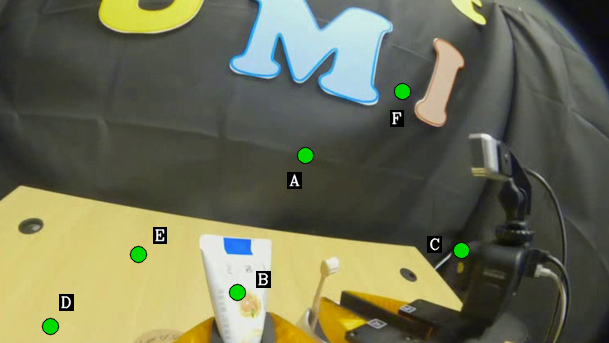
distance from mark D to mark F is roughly 1030 mm
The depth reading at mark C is 1017 mm.
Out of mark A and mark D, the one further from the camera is mark A.
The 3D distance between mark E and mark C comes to 1243 mm.
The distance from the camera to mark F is 773 mm.
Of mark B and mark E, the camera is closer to mark B.
